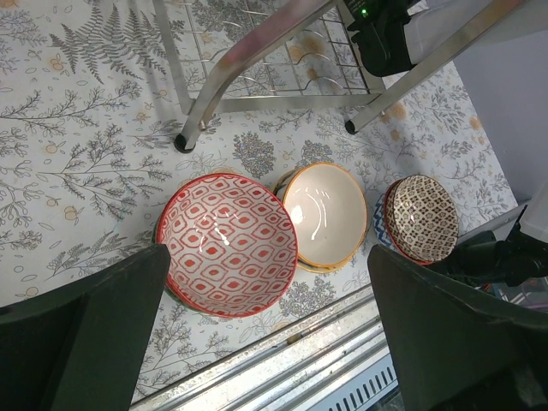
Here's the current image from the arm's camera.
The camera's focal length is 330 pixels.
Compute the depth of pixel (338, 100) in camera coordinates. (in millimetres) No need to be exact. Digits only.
453
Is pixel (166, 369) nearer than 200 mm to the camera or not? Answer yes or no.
no
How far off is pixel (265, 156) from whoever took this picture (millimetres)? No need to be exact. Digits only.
430
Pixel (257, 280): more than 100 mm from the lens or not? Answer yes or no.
yes
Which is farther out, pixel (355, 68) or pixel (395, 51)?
pixel (355, 68)
